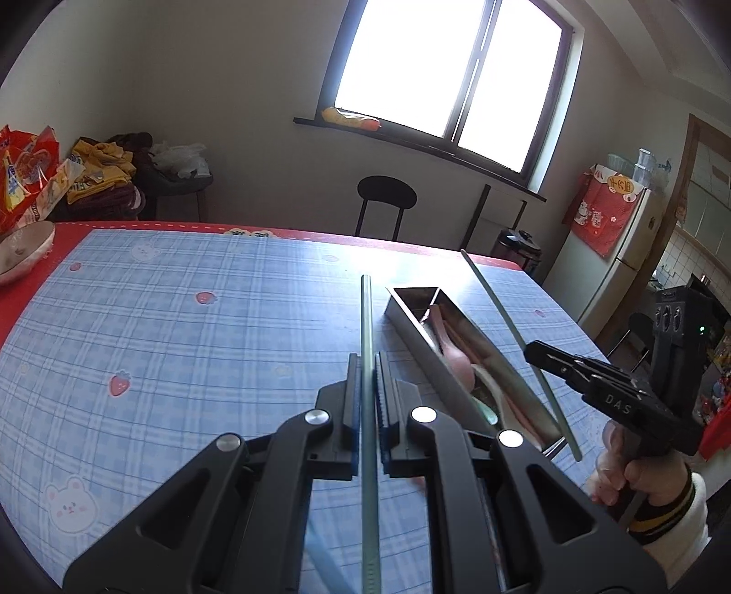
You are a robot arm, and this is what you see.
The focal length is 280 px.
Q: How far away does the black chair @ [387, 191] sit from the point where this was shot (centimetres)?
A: Approximately 108.4 cm
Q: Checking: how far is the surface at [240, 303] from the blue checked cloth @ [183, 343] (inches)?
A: Approximately 3.7 in
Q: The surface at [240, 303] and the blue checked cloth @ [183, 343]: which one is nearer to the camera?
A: The blue checked cloth @ [183, 343]
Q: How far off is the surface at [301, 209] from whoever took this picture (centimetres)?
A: Approximately 119.9 cm
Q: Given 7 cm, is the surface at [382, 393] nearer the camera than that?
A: No
